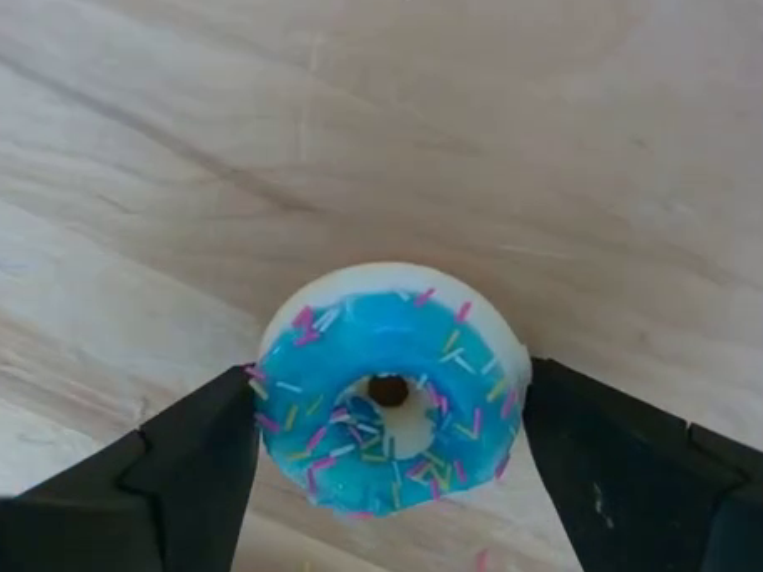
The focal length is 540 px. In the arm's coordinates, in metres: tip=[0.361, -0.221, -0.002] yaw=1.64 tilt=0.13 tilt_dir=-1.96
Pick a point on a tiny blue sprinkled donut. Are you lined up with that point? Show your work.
Tiny blue sprinkled donut: pixel (382, 412)
Spot straight below the gripper: (387, 374)
Offset right in the image ≈ -0.001 m
Offset up in the image ≈ -0.004 m
Image right, in the arm's axes = (cos(yaw), sin(yaw)) = (cos(1.64), sin(1.64)) = (-0.069, 0.998)
Image up, in the arm's axes = (-sin(yaw), cos(yaw)) = (-0.998, -0.069)
Move = offset right * image right + offset up * image up = -0.001 * (-0.069, 0.998) + (-0.004) * (-0.998, -0.069) = (0.004, -0.001) m
Target = tip + move = (0.361, -0.221) + (0.004, -0.001) = (0.365, -0.222) m
Length of the move = sqrt(0.004^2 + (-0.001)^2) = 0.004 m
Lined up (within 0.02 m)? 0.004 < 0.02, so yes
